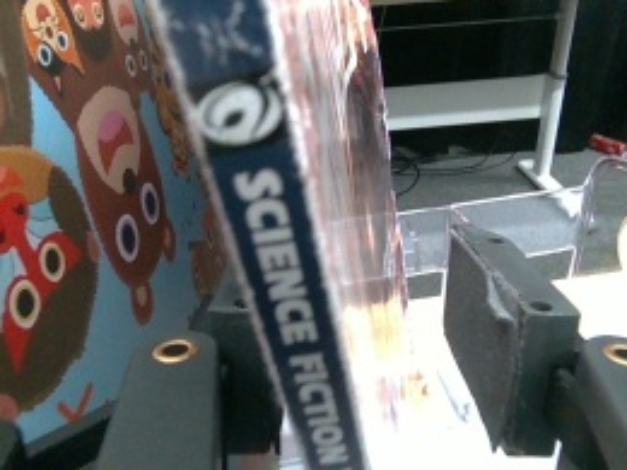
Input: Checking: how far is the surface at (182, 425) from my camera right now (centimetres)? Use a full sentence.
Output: Seen from the camera, the surface at (182, 425) lies at a depth of 5.9 centimetres.
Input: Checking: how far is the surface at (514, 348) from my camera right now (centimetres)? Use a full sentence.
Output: Seen from the camera, the surface at (514, 348) lies at a depth of 7.6 centimetres.
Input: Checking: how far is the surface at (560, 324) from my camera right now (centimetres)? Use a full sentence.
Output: Seen from the camera, the surface at (560, 324) lies at a depth of 7.3 centimetres.
